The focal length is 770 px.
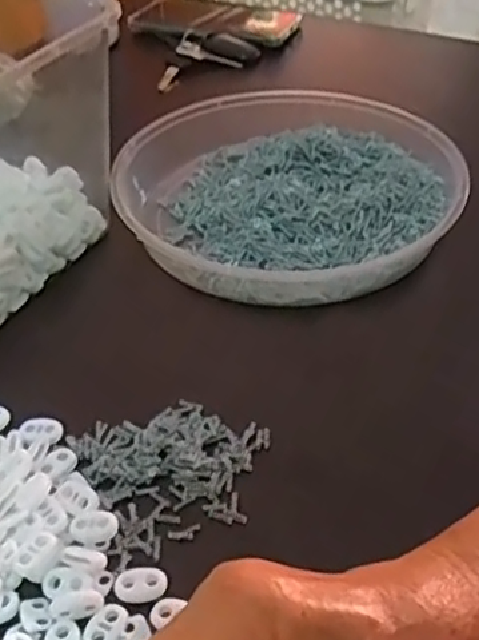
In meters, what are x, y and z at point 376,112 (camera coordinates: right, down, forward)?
(0.104, -0.156, 0.598)

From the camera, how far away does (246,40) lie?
76.9cm

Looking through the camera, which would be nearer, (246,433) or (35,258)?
(246,433)

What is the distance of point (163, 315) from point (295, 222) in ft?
0.373

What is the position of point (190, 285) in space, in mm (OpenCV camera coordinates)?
(-31, -21, 493)

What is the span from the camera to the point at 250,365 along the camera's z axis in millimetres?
441

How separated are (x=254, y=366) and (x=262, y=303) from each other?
5.0 cm

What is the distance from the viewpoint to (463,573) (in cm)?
23.2

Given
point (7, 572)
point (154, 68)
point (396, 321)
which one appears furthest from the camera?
point (154, 68)

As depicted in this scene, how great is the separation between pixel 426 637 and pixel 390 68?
62.5 centimetres

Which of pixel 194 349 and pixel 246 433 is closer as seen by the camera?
pixel 246 433

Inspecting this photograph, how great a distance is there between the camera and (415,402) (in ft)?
1.361

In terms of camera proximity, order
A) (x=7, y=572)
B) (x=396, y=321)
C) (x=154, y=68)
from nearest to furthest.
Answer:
(x=7, y=572)
(x=396, y=321)
(x=154, y=68)

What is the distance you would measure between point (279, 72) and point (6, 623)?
1.976ft

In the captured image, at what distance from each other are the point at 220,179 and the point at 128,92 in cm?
20.1

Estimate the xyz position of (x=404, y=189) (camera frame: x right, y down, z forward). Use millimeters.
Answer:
(112, -88, 530)

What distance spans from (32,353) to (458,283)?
0.870 feet

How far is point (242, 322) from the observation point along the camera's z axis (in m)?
0.466

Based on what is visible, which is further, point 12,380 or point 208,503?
point 12,380

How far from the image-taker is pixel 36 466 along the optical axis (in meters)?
0.377

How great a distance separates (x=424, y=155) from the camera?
57.0 centimetres

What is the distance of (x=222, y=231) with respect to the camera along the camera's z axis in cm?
52.5

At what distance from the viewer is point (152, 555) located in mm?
344
